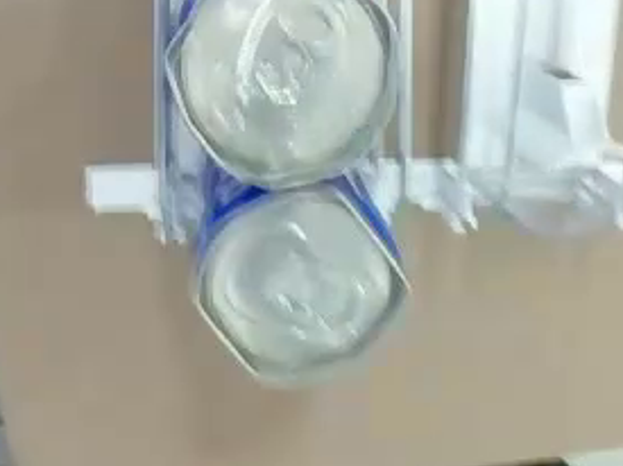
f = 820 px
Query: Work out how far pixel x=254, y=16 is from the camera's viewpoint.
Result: Its depth is about 176 millimetres.
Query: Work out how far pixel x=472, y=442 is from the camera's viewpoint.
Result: Its depth is about 400 millimetres.
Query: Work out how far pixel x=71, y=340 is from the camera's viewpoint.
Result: Its depth is about 353 millimetres.
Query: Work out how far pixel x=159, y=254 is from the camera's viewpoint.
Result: Its depth is about 345 millimetres.
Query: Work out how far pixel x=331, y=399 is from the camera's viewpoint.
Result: Its depth is about 380 millimetres.
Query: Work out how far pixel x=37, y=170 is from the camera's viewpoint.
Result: Its depth is about 326 millimetres.
